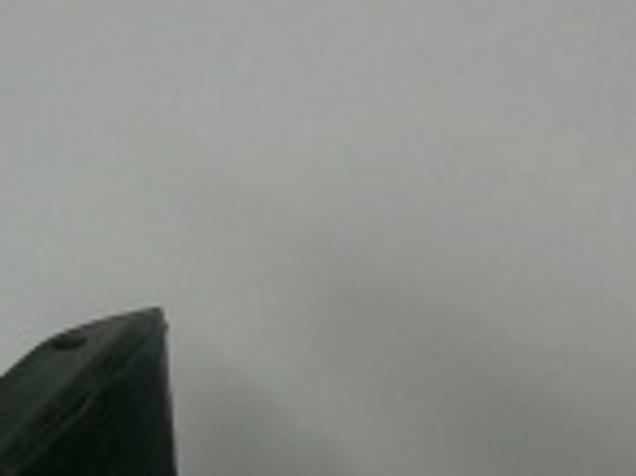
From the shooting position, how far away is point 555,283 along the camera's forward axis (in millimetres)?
133

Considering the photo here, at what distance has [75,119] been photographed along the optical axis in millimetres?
160

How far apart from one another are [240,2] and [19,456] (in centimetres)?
12.0

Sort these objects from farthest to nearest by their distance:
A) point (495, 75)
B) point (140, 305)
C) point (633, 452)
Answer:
1. point (495, 75)
2. point (140, 305)
3. point (633, 452)

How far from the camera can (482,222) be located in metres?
0.14

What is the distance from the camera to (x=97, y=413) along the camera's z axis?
3.19 inches

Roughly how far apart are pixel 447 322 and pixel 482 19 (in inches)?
2.53

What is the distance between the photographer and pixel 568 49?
0.16 m

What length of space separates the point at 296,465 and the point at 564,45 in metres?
0.09

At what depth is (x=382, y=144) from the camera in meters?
0.15

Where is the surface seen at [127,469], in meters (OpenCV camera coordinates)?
(-0.017, 0.021, 0.086)

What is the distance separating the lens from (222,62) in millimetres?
166

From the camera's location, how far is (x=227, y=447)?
12.2 cm

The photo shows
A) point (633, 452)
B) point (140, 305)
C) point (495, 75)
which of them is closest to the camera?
point (633, 452)

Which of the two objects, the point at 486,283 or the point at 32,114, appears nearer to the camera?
the point at 486,283

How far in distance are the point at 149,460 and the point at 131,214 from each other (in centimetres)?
6.3

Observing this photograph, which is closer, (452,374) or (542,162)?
(452,374)

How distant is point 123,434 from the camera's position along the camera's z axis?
0.09m

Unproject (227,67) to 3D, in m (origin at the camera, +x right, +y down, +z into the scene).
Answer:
(-0.015, -0.028, 0.165)

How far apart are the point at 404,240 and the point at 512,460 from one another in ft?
0.13

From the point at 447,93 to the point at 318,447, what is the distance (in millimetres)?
67

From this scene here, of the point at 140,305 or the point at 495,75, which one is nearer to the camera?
the point at 140,305

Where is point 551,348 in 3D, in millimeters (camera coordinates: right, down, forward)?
(32, 15, 127)
